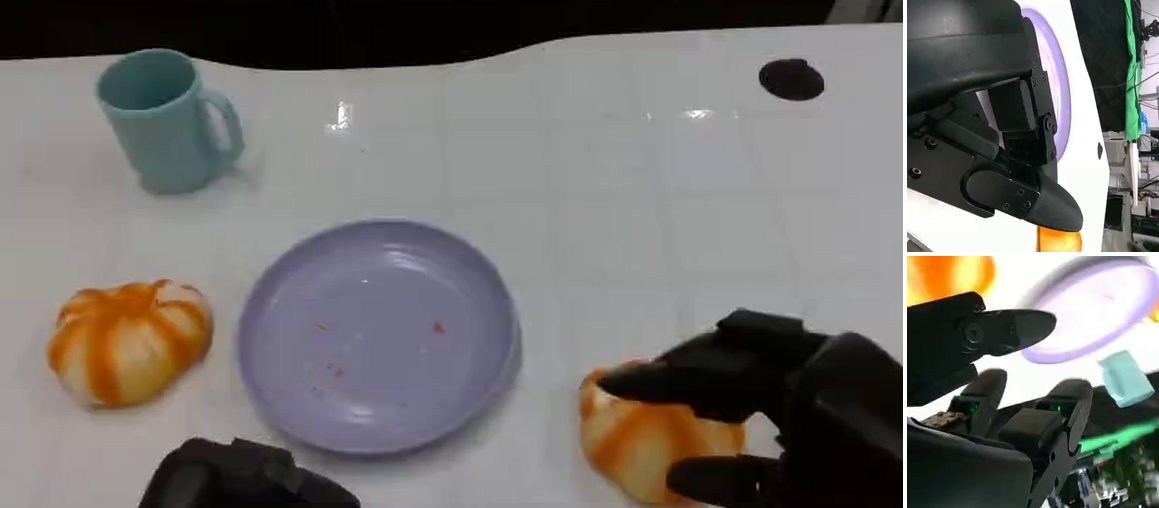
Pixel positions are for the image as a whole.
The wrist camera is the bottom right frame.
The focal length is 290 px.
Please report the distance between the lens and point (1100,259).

308 millimeters

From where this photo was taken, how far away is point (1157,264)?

357 millimeters

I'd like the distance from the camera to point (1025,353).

390 millimeters

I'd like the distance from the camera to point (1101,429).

953 millimeters

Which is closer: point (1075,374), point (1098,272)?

point (1098,272)

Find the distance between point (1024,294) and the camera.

309 millimeters

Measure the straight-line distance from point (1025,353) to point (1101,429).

644 millimeters

